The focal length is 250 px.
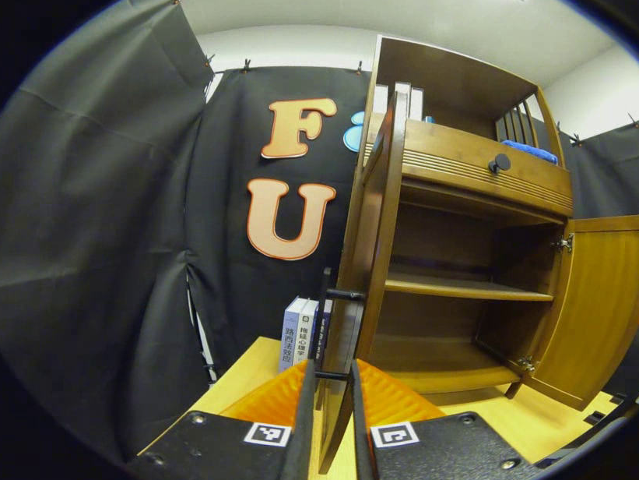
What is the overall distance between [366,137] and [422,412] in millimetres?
488

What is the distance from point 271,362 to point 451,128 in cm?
85.5

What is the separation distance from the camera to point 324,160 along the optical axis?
84.4 centimetres

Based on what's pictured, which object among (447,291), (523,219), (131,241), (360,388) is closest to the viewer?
(360,388)

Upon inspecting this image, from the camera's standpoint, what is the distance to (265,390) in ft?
0.311

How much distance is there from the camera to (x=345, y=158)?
837 mm

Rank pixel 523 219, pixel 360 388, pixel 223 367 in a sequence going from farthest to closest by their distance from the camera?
pixel 223 367
pixel 523 219
pixel 360 388

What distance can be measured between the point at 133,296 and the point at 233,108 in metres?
0.900

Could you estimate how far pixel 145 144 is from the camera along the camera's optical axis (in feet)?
1.908

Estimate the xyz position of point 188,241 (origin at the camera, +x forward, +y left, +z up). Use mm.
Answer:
(856, 498, -8)

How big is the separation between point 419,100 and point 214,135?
76.8cm

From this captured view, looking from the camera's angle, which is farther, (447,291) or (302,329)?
(302,329)

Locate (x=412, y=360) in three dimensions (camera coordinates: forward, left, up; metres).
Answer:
(0.623, -0.271, -0.408)

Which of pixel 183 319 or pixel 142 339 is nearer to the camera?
pixel 142 339

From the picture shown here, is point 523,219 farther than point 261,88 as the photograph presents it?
No

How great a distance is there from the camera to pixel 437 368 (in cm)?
55.8

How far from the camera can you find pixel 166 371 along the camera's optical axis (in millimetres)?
684

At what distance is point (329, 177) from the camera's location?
2.763 feet

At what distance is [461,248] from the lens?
28.99 inches

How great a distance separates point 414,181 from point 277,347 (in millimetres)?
763

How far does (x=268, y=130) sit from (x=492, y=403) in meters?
1.285

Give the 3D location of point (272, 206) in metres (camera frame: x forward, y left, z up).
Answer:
(0.868, 0.167, 0.133)

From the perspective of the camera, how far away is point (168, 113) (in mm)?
659
